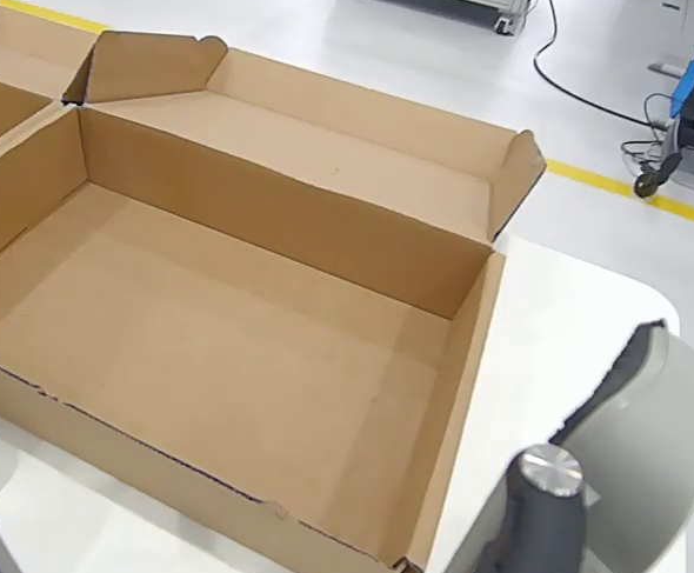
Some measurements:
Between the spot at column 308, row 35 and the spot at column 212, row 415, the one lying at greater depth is the spot at column 308, row 35.
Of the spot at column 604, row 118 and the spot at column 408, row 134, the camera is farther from the spot at column 604, row 118.
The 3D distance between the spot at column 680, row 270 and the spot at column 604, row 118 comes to 78 cm.
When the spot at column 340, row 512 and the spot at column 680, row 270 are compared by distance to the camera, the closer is the spot at column 340, row 512.
